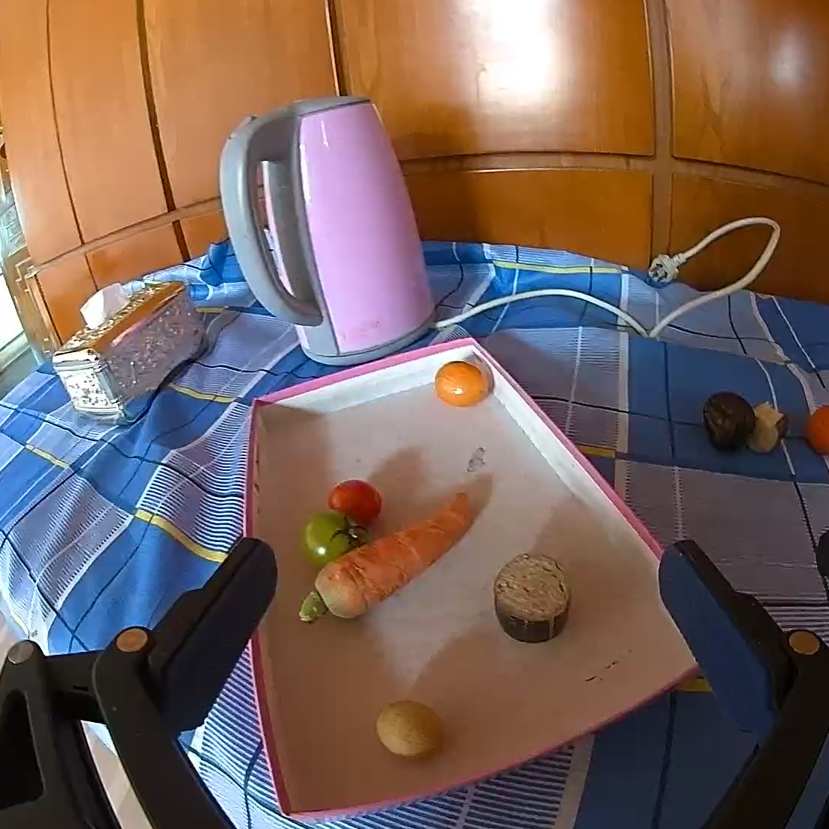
### Can you tell me which is farther away, the small tan ball or the green tomato at [327, 537]?
green tomato

### Can you tell me which is farther away, the pink-rimmed white tray or the red tomato at [356, 499]?
red tomato

### Can you tell me which is farther away, the silver tissue box or the carrot?
silver tissue box

### the depth at the pink kettle? Give it in m.
0.345

### How about the carrot, does it exceed 0.01 m across? Answer yes or no.
yes

